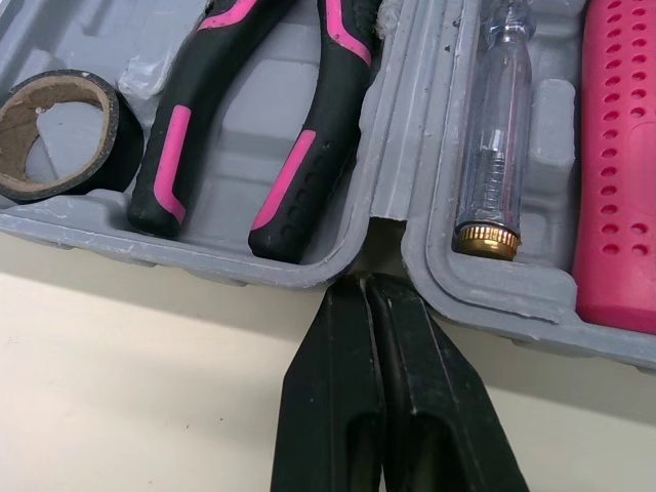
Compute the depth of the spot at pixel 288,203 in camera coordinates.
Measured from the camera, the spot at pixel 288,203 is 8.7 cm away.
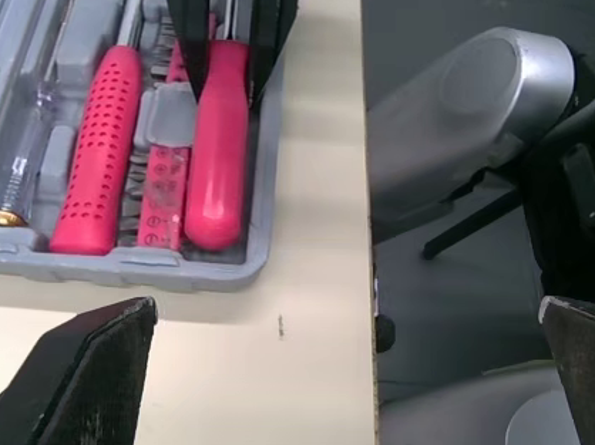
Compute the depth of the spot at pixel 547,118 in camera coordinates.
Measured from the camera, the spot at pixel 547,118 is 35.0 cm away.
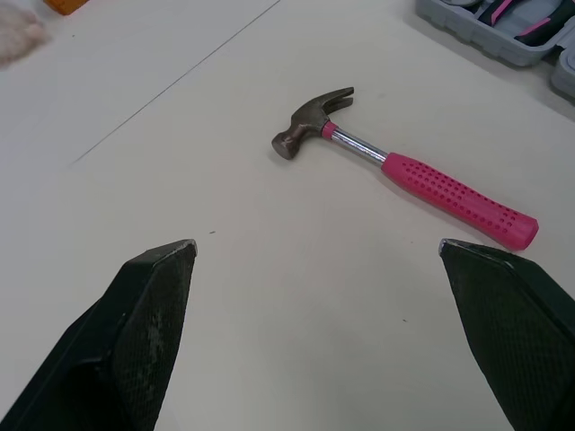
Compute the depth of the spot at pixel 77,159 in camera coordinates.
Measured from the camera, the spot at pixel 77,159 is 29.8 cm away.
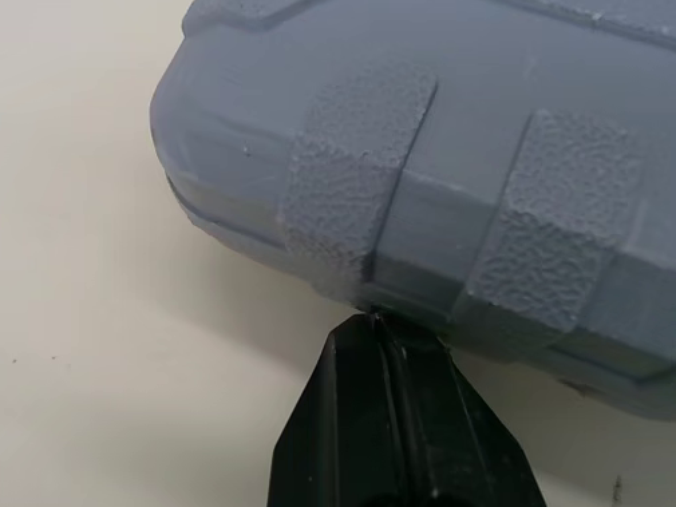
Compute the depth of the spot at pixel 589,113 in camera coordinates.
Measured from the camera, the spot at pixel 589,113 is 6.3 cm away.
